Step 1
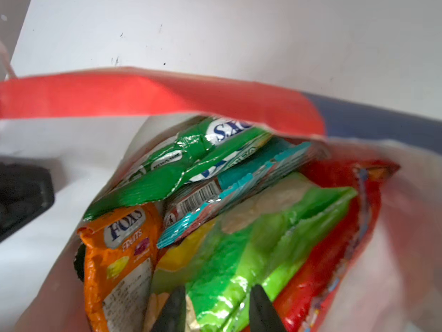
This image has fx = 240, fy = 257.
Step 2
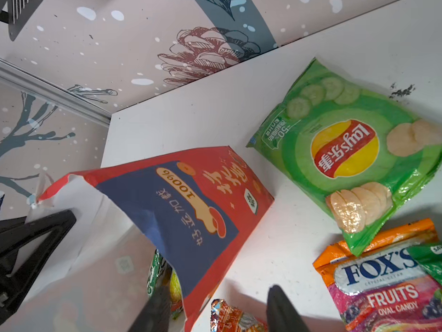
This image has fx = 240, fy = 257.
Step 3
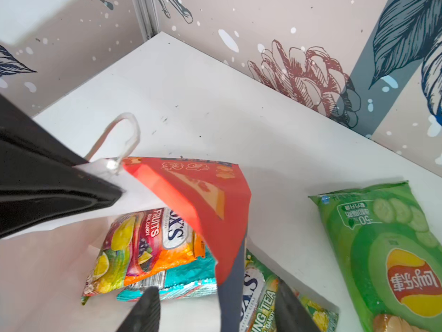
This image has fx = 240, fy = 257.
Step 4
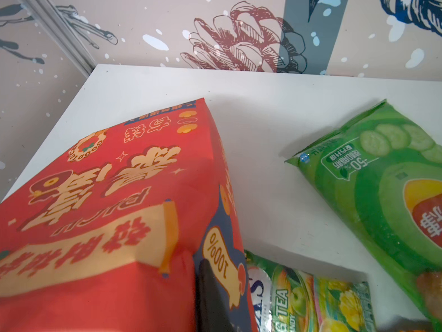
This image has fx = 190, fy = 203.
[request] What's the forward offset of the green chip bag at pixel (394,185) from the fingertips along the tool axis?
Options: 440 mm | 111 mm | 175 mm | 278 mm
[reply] 111 mm
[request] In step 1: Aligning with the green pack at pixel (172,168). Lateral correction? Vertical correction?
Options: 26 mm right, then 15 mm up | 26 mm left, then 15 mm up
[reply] 26 mm left, then 15 mm up
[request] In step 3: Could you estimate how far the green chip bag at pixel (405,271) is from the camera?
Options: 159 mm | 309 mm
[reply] 309 mm
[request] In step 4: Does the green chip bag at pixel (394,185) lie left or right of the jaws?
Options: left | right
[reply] right
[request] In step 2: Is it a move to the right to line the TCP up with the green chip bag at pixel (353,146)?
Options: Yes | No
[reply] Yes
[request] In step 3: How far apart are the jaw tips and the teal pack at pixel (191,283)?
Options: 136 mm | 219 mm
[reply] 219 mm
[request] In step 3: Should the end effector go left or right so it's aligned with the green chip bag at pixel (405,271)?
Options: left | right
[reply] right
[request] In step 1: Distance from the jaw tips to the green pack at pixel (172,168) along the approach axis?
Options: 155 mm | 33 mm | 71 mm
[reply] 71 mm
